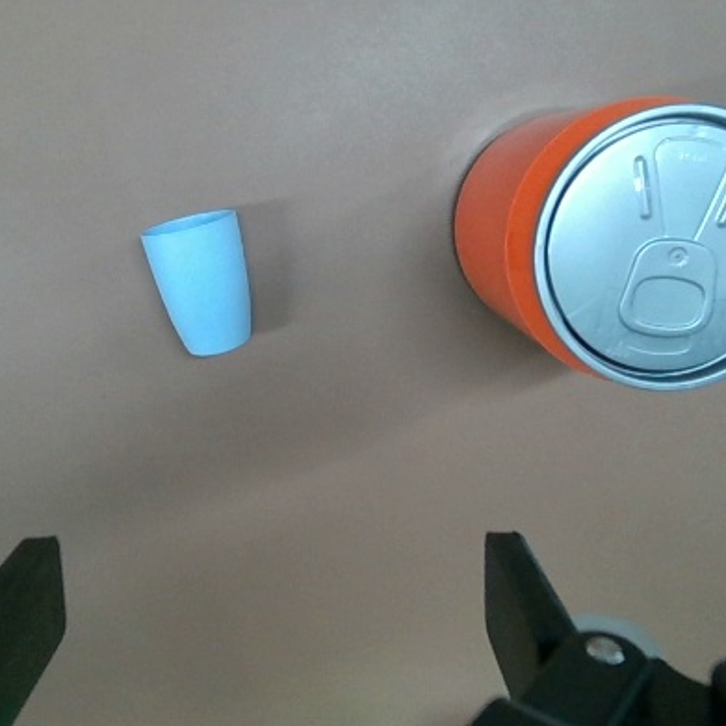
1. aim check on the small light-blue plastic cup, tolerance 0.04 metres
nope
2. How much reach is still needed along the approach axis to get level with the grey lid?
0.251 metres
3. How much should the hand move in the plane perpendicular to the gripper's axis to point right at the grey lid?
right by 0.216 metres, up by 0.065 metres
